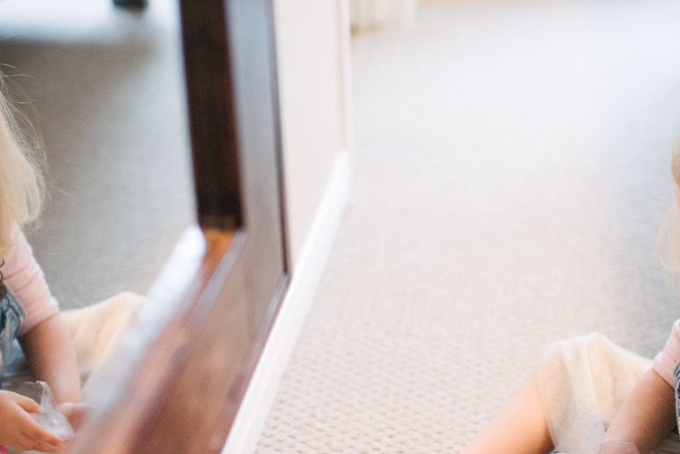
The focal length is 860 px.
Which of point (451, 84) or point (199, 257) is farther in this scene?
point (451, 84)

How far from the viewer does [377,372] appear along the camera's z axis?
1.29 metres

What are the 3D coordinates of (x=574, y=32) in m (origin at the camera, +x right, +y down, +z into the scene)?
(0.69, -0.57, 2.52)

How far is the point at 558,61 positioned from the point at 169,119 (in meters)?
1.61

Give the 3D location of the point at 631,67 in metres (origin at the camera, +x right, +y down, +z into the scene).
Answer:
(0.78, -0.43, 2.28)

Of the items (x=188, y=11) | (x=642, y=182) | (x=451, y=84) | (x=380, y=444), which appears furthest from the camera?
(x=451, y=84)

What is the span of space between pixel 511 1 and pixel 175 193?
6.64 feet

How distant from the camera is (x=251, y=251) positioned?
3.74 feet

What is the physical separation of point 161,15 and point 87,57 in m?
0.13

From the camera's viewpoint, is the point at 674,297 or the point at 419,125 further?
the point at 419,125

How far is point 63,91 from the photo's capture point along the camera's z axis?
776mm

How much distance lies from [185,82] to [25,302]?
0.32 m

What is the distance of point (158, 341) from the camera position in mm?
923

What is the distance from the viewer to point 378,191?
178cm

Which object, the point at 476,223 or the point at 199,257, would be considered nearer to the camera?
the point at 199,257

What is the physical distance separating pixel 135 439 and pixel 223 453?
25 cm

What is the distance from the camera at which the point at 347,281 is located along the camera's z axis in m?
1.51

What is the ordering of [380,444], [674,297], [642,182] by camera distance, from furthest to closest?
1. [642,182]
2. [674,297]
3. [380,444]

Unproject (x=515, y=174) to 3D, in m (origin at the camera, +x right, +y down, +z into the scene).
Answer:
(0.37, -0.11, 1.83)

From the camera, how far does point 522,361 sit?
4.28ft

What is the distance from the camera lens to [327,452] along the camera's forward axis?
3.77 feet

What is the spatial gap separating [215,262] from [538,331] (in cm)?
58

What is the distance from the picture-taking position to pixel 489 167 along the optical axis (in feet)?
6.10
